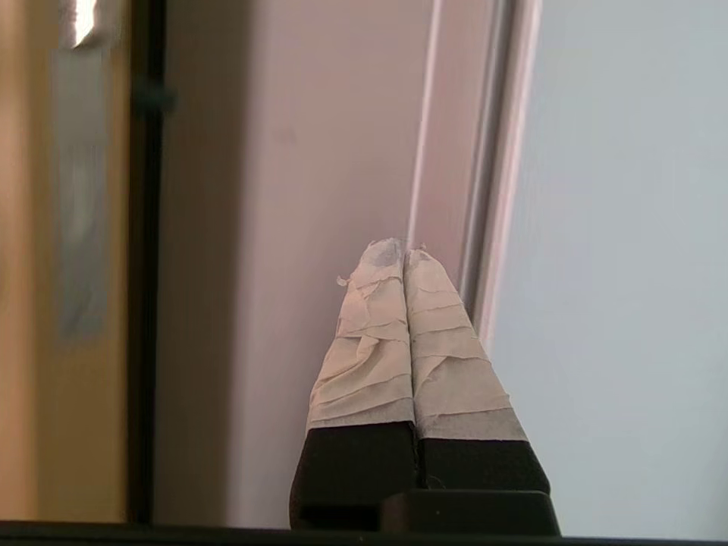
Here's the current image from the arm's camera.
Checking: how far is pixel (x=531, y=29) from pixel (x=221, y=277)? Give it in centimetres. 30.9 centimetres.
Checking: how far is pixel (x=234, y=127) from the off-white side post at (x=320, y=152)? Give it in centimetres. 7.8 centimetres.
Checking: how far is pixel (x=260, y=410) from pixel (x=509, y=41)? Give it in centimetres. 35.3 centimetres.
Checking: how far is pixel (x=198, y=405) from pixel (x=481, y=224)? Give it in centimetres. 30.2 centimetres.
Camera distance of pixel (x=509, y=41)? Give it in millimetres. 350 millimetres.
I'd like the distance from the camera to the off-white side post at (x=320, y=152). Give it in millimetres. 378 millimetres.
